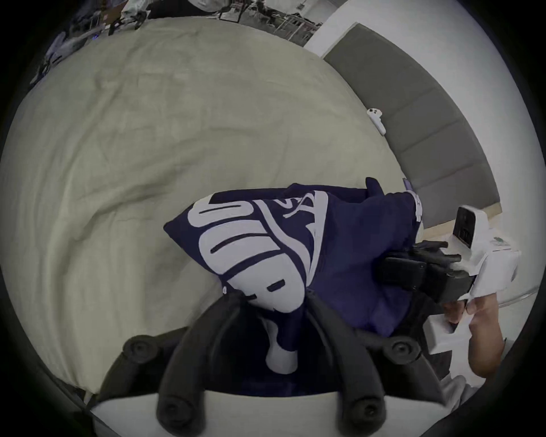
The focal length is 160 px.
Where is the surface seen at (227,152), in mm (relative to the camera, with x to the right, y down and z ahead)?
(-48, -70, 156)

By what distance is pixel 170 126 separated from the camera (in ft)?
0.43

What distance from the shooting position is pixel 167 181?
0.394 feet

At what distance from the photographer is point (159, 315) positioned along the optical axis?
91mm

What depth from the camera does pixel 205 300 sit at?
0.11m

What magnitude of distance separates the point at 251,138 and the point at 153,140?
11.1 cm

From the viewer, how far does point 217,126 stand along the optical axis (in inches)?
6.23

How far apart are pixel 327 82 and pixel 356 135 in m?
0.29

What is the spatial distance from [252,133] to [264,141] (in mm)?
18

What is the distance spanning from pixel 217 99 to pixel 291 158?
0.13 m

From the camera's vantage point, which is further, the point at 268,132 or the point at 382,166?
the point at 382,166

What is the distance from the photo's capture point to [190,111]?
146 mm

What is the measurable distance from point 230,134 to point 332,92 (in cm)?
44.8

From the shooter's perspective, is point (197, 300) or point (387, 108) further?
point (387, 108)

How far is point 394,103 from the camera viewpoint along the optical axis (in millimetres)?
429

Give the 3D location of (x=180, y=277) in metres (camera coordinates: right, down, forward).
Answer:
(-0.073, 0.046, 0.108)

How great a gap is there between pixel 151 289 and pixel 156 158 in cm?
11.5

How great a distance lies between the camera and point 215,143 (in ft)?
0.50

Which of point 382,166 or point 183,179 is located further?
point 382,166

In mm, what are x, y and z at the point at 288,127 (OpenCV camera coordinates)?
(22, -135, 214)

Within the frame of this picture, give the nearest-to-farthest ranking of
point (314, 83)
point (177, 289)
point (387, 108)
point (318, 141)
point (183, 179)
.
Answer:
point (177, 289), point (183, 179), point (318, 141), point (314, 83), point (387, 108)

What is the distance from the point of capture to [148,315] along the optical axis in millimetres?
86

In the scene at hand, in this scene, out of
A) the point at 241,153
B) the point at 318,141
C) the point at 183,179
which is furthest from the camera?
the point at 318,141
